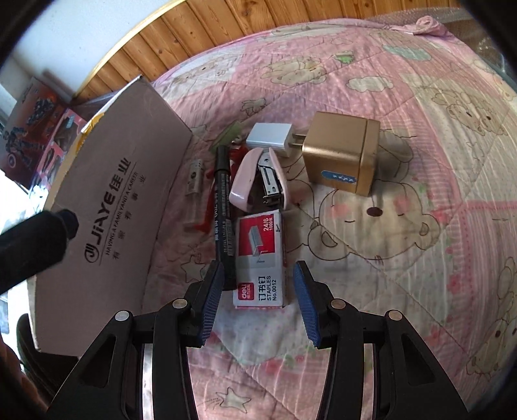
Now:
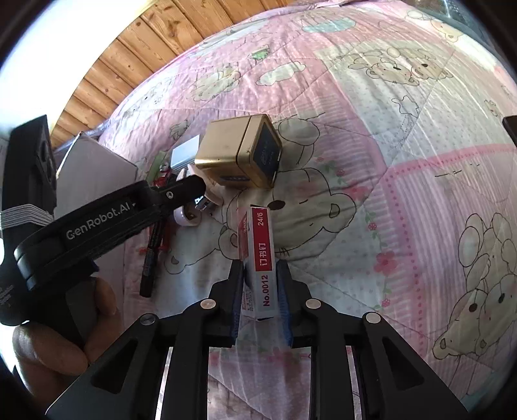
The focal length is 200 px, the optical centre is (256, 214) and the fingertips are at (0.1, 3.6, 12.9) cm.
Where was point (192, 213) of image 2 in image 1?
[266, 199]
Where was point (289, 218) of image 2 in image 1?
[386, 227]
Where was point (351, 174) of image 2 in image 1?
[438, 200]
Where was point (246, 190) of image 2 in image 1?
[343, 189]
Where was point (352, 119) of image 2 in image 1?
[438, 150]
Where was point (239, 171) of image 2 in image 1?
[354, 170]
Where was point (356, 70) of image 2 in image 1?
[438, 105]
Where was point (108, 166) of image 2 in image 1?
[163, 121]
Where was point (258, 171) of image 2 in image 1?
[370, 175]
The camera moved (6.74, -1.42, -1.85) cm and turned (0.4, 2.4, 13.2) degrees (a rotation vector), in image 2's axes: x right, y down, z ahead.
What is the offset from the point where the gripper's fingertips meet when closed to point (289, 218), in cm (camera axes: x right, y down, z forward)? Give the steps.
Same point in image 1: (386, 227)
Lens distortion: too large to triangulate
Depth by eye ~ 14.8 cm
Right of the camera = (x - centre x) * depth / focal length = (289 - 256) * 14.8 / 200 = 2.4 cm
Down from the camera = (y - centre y) * depth / focal length = (218 - 214) * 14.8 / 200 = 0.3 cm
From the fingertips = (right, down, depth) - fingertips = (2.4, 0.3, 14.8) - (0.1, 3.6, 12.9) = (2.3, -3.3, 1.9) cm
Between the fingers? no
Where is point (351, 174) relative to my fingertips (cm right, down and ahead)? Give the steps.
Same point in image 1: (438, 200)
Lens distortion: too large to triangulate
Depth by eye ~ 13.8 cm
Right of the camera ~ 7.3 cm
Down from the camera ~ -3.0 cm
From the fingertips = (right, down, depth) - fingertips = (7.3, -3.0, 13.8) - (0.1, 3.6, 12.9) = (7.2, -6.6, 0.9) cm
Between the fingers? no
